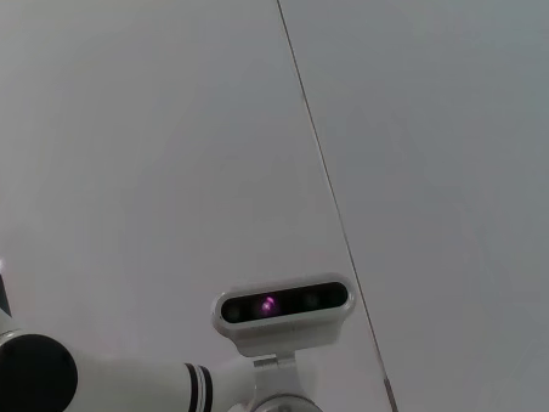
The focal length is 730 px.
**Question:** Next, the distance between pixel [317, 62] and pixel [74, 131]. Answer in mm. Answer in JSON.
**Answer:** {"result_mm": 275}

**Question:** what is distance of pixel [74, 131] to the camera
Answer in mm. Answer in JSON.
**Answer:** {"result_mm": 803}

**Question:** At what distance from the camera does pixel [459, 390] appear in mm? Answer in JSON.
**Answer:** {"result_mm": 773}

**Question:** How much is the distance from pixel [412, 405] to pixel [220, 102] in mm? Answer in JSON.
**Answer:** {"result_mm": 380}

